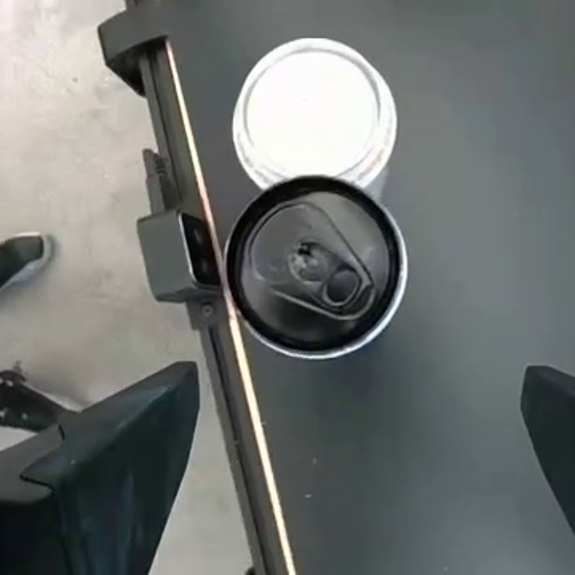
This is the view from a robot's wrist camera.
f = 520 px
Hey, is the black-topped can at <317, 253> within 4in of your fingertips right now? Yep.
